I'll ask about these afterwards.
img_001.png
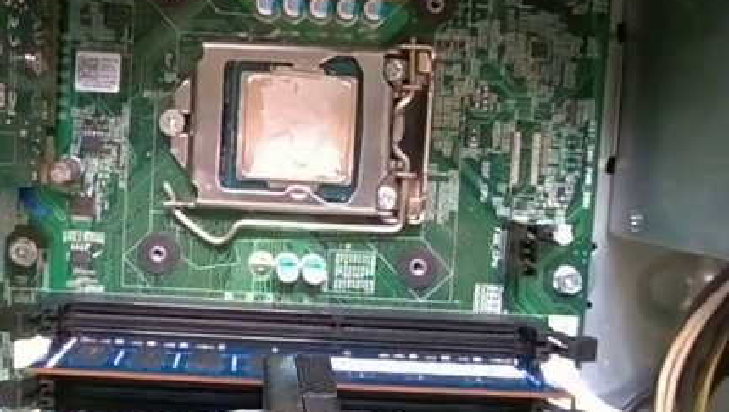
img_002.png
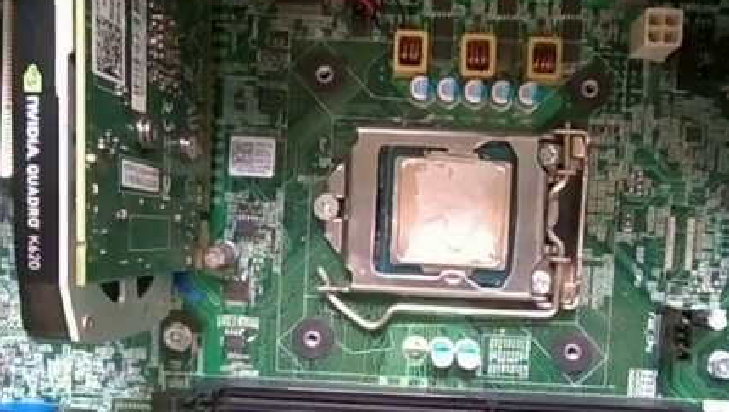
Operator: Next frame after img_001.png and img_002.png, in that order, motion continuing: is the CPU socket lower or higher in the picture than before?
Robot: lower
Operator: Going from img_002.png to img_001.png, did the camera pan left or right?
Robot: right
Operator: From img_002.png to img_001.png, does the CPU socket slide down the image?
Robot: no
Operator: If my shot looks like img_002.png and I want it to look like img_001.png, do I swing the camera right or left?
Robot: right
